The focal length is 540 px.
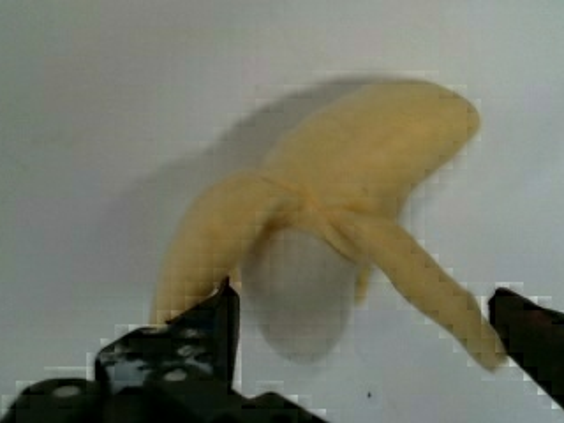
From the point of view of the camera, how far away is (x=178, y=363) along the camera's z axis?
0.106 m

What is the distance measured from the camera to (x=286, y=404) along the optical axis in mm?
84

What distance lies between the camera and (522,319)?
0.146m

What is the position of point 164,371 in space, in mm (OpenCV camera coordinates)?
(-22, 30, 102)

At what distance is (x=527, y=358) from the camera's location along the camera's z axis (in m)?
0.145

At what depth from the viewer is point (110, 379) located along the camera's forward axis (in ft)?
0.340

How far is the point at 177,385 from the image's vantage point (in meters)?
0.096

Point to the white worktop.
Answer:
[7,133]

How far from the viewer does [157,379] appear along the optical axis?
3.87 inches

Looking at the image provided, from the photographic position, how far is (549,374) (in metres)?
0.139
